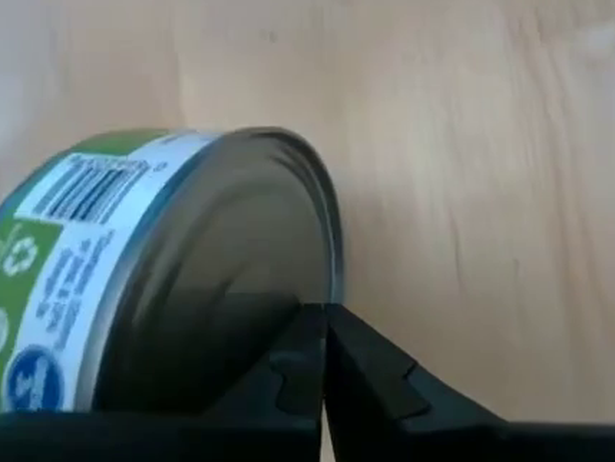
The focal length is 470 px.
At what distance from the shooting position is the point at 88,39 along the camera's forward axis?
0.524ft

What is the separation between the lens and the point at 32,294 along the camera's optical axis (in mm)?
69

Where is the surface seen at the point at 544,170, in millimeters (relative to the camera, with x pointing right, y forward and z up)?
(53, 109, 14)

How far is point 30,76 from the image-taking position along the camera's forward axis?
16.9cm

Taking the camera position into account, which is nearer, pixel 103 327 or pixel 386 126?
pixel 103 327

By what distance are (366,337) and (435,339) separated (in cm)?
3.6

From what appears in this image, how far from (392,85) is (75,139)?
0.111m

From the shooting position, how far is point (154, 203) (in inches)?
2.88

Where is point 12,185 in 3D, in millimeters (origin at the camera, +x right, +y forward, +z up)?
(-114, 170, 17)

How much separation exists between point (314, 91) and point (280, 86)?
11 millimetres

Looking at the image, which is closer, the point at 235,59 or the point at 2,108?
the point at 235,59

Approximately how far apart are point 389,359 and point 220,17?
11.4cm

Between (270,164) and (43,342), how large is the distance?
5.2 cm

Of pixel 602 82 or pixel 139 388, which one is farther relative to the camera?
pixel 602 82

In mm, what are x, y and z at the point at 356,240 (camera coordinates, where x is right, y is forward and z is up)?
(12, 123, -3)

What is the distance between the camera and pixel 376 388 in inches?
2.64

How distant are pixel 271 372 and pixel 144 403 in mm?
21

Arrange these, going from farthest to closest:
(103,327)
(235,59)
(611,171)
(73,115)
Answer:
1. (73,115)
2. (235,59)
3. (611,171)
4. (103,327)

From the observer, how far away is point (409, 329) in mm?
117

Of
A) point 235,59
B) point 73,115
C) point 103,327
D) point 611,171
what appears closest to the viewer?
point 103,327

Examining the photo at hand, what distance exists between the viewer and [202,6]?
143 mm

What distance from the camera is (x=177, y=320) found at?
0.078 meters

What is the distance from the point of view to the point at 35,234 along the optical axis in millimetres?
75
